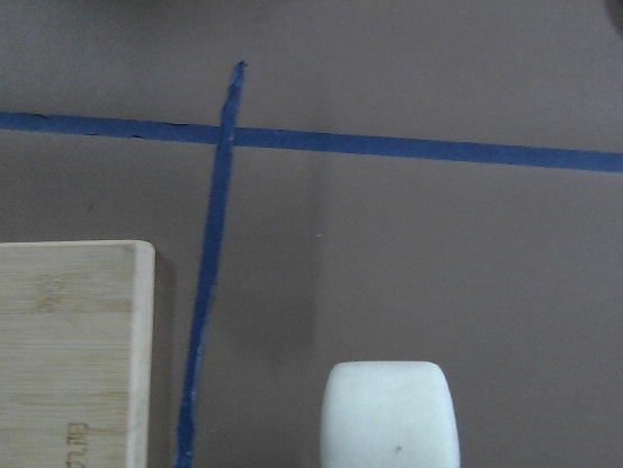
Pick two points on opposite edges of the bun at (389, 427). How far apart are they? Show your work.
True size ≈ 3.7 cm
Opposite edges: (321, 427), (455, 427)
Apparent size = 455 - 321 = 134 px
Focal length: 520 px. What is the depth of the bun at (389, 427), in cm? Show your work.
Depth = focal length × true size / apparent size = 520 × 3.7 / 134 = 14.4 cm
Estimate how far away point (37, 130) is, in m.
0.280
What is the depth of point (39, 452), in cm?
24.8
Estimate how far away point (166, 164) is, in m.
0.275
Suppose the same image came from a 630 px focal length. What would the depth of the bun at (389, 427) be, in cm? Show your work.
Depth = focal length × true size / apparent size = 630 × 3.7 / 134 = 17.4 cm
